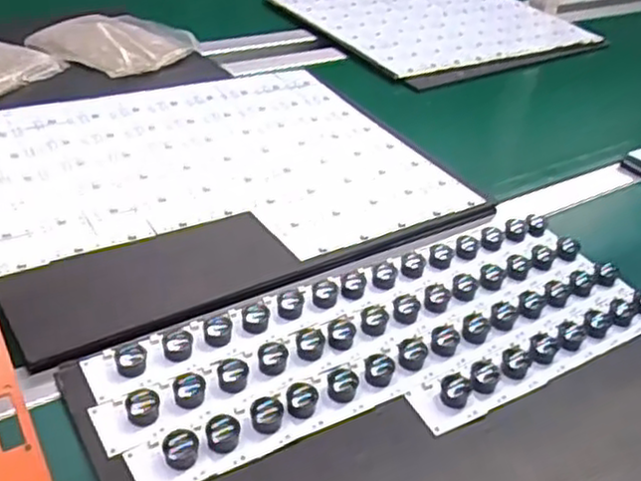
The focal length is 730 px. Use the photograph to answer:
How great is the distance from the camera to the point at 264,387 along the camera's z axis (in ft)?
1.723

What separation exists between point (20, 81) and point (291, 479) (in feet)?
2.024

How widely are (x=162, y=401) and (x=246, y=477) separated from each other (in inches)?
3.35

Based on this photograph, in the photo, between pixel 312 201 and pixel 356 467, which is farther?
pixel 312 201

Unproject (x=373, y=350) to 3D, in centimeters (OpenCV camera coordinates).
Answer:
(4.2, 8.5, 56.8)

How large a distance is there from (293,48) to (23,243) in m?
0.564

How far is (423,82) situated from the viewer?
100.9 centimetres

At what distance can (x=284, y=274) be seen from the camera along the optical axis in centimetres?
63.1

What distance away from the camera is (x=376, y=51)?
106.8 centimetres

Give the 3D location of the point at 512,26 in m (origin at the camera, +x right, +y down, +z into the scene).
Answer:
(0.328, -0.366, 1.234)

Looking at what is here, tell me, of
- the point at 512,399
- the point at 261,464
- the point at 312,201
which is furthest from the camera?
the point at 312,201

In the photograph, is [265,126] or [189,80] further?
[189,80]

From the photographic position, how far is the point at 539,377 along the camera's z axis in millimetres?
561

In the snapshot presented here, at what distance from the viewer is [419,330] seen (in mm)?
592

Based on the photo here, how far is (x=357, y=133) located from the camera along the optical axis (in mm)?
843

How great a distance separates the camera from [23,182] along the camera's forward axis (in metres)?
0.678

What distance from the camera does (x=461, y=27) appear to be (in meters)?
1.195

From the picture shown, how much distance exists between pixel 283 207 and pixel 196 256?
10.8 cm

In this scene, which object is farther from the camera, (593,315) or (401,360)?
(593,315)

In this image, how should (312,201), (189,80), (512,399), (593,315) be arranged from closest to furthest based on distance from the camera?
1. (512,399)
2. (593,315)
3. (312,201)
4. (189,80)

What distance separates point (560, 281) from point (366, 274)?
0.585 ft

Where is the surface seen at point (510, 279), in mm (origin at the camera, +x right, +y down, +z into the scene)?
(170, 35, 652)

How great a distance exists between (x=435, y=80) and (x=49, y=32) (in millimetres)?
524
